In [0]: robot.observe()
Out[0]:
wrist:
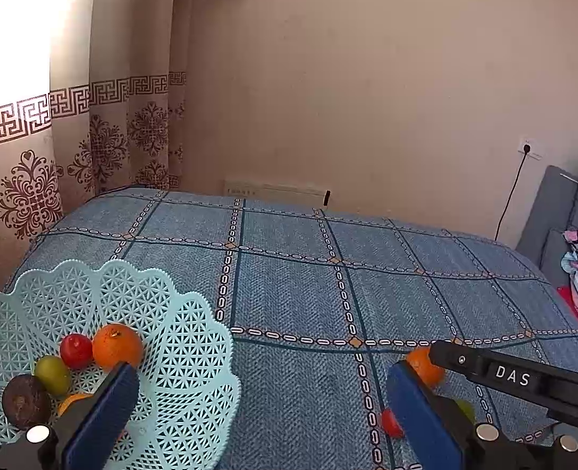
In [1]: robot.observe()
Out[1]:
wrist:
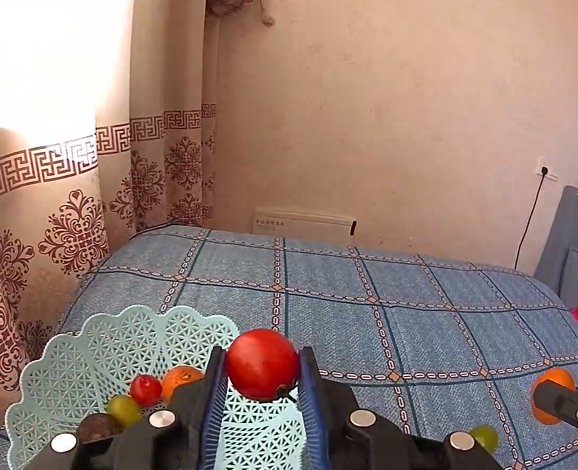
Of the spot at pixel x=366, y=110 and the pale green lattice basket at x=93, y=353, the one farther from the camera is the spot at pixel x=366, y=110.
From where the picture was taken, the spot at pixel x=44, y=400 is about 0.178 m away.
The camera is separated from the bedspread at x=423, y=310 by 0.424 m.
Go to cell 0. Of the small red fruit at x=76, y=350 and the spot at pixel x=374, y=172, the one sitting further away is the spot at pixel x=374, y=172.
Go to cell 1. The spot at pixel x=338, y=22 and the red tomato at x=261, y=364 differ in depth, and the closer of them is the red tomato at x=261, y=364.
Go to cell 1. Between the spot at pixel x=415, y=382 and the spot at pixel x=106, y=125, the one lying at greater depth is the spot at pixel x=106, y=125.
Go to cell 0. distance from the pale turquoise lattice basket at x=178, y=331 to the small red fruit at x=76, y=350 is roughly 0.083 m
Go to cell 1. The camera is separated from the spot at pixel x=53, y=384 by 0.194 m.
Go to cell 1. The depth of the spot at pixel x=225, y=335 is 0.274 m.
